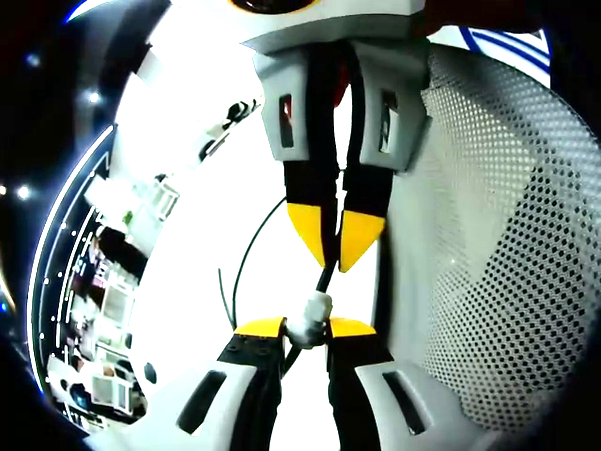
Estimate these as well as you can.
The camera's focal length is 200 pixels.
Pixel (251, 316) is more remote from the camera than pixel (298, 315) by 21.9 centimetres.
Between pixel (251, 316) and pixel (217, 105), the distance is 281.1 centimetres.
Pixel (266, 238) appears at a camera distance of 39.8 centimetres.
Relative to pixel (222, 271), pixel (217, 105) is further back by 173.6 centimetres.
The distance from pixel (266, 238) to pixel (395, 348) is 30.7 centimetres.
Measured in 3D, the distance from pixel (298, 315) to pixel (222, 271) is 38.4 centimetres.
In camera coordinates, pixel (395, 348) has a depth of 18.2 centimetres.
